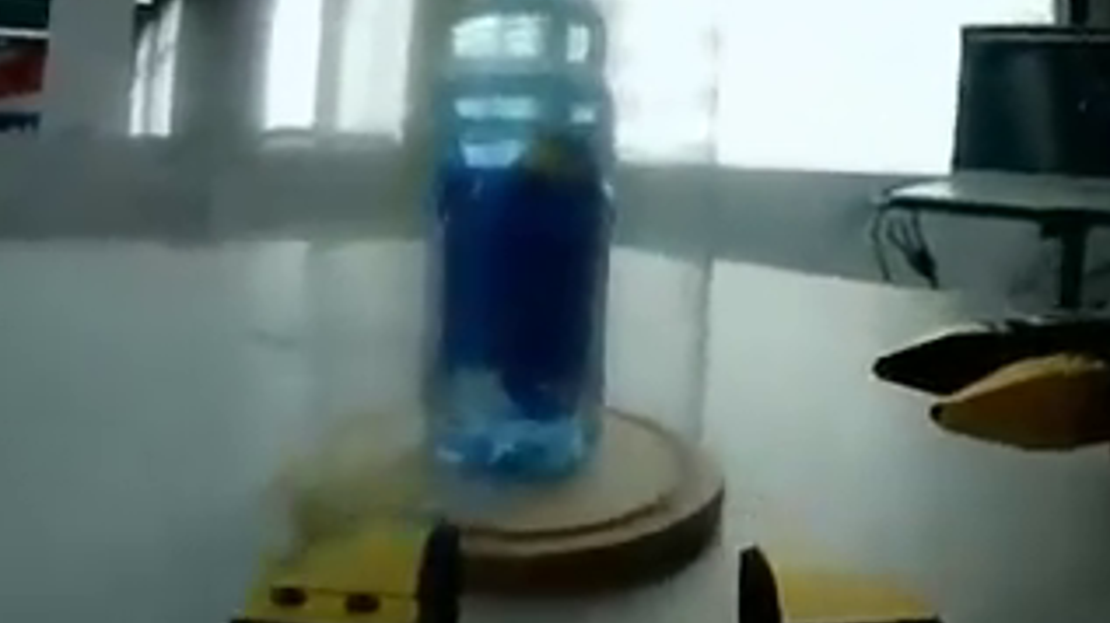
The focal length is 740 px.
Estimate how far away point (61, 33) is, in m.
3.77
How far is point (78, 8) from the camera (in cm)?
384.2
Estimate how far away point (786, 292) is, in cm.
89.2
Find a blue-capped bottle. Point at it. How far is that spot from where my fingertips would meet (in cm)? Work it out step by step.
Where the fingertips would meet: pixel (614, 501), depth ≈ 12.4 cm
Blue-capped bottle: pixel (526, 138), depth ≈ 24.6 cm
Ahead = object depth − fingertip depth = 24.6 − 12.4 = 12.2 cm
Right of the fingertips ≈ -3.2 cm
Down from the fingertips ≈ -7.6 cm
Straight-line distance = √(ahead² + right² + down²) = √(12.2² + (-3.2)² + (-7.6)²) = 14.7 cm
